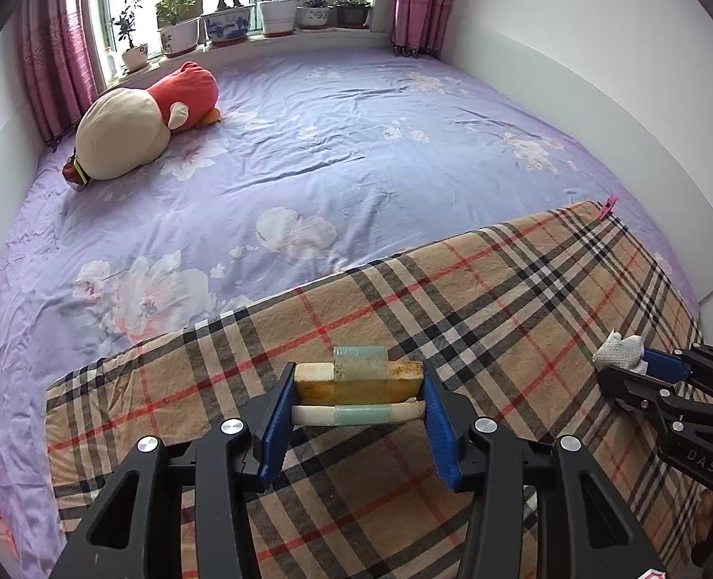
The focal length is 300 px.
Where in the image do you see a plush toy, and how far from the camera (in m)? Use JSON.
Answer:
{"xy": [138, 121], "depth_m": 0.523}

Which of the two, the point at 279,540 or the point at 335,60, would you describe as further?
the point at 335,60

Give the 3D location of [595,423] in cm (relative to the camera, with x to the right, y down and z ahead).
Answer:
(14.1, 7.8, 11.9)

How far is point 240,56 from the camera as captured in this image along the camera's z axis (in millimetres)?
1000

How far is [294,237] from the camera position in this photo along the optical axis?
49.6 centimetres

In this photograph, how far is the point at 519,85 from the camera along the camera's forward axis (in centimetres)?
98.3

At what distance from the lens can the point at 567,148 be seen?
0.838 meters

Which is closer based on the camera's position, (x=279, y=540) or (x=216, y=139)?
(x=279, y=540)

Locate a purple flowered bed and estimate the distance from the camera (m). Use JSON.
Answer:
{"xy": [361, 146], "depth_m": 0.695}

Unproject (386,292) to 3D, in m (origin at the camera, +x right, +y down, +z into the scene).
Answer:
(0.017, 0.002, 0.167)

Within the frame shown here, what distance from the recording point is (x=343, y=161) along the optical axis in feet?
2.134

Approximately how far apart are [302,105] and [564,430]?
102.0 cm

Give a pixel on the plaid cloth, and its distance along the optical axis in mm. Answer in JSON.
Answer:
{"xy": [506, 286], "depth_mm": 175}

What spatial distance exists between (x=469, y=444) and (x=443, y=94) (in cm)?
131.6

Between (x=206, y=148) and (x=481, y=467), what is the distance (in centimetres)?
87.0

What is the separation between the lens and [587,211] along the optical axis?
0.246m

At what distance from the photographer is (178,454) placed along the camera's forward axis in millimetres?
63

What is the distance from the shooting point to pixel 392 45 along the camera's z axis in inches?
47.75

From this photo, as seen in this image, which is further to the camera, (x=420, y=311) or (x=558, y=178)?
(x=558, y=178)

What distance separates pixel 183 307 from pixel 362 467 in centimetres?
40.0

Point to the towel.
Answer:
(620, 357)
